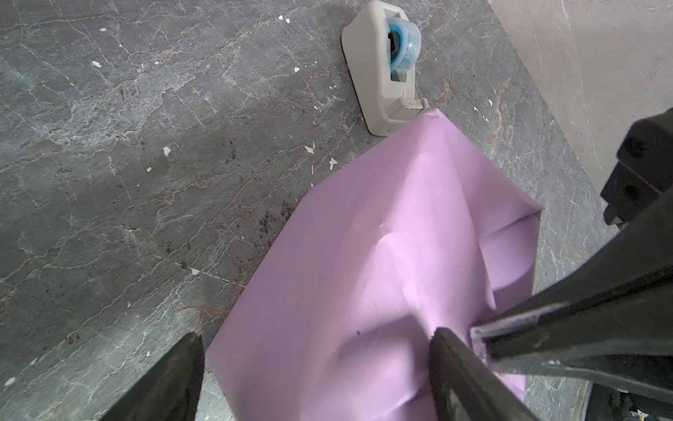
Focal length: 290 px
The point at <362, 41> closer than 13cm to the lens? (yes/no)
No.
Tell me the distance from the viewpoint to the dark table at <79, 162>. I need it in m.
0.16
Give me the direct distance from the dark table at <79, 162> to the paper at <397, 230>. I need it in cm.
19
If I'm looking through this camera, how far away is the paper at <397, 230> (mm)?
104
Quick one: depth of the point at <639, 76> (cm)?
51
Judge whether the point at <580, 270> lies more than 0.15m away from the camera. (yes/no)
No.
